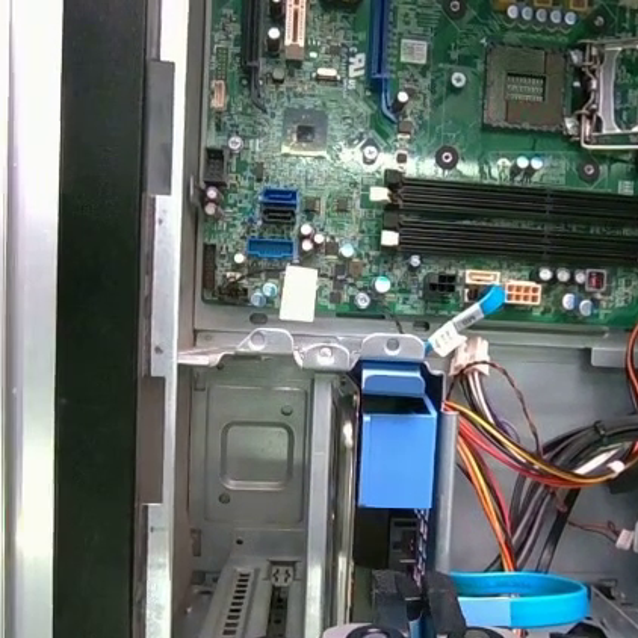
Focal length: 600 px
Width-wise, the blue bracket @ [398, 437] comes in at 21 mm.
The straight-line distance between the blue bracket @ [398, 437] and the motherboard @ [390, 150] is 186 mm.
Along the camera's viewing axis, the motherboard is 299 mm out.
